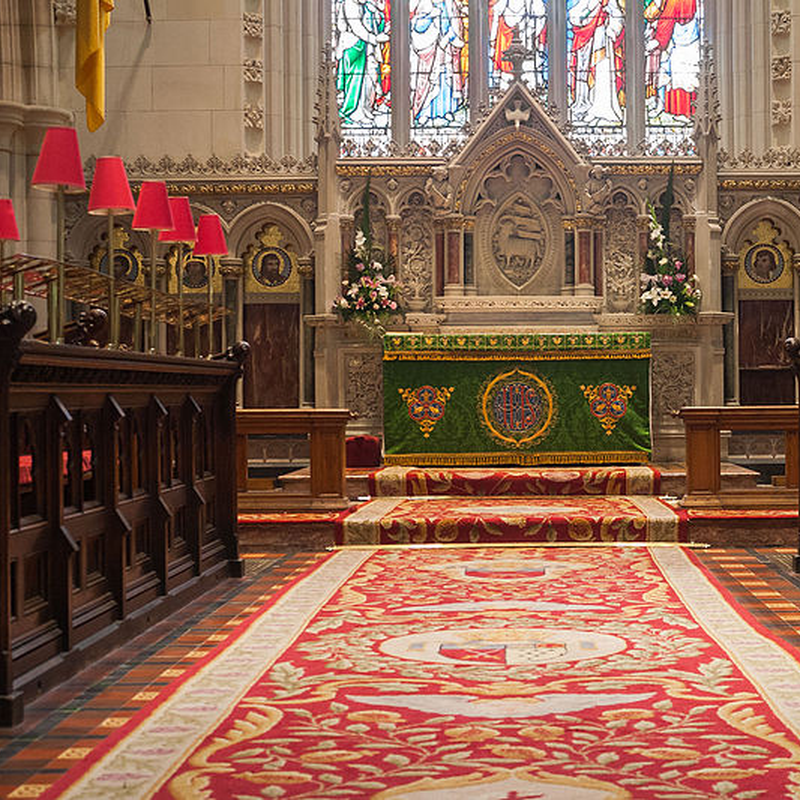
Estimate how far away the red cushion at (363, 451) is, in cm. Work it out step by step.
Edge pixels: (345, 451), (381, 451)
Real size ~ 28.0 cm
Size in the image = 381 - 345 = 36 px
Focal length ~ 1180 px
Distance = focal length * real size / size in the image = 1180 * 28.0 / 36 = 917.8 cm
